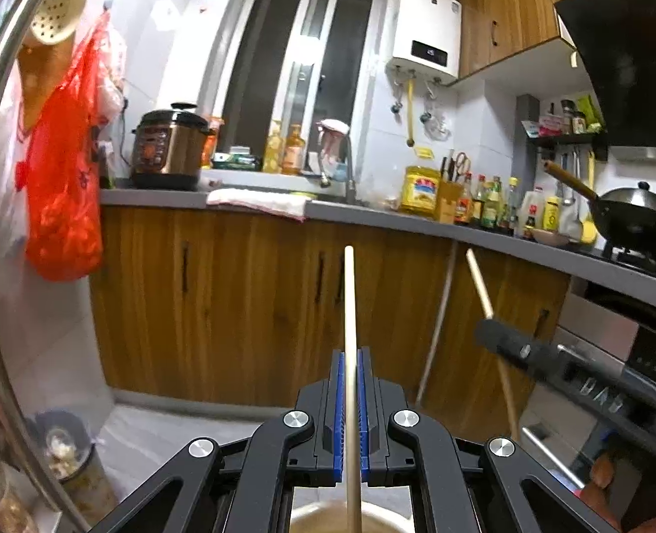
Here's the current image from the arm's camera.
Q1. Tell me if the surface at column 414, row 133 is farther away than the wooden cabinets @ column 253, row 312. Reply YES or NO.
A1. YES

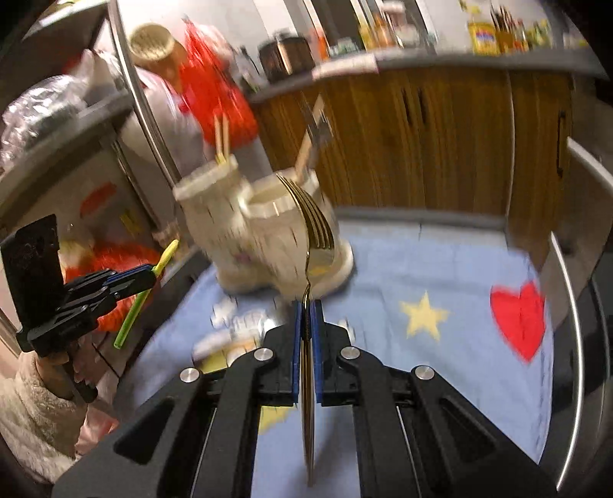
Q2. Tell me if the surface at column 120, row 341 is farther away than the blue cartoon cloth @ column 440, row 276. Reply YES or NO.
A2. NO

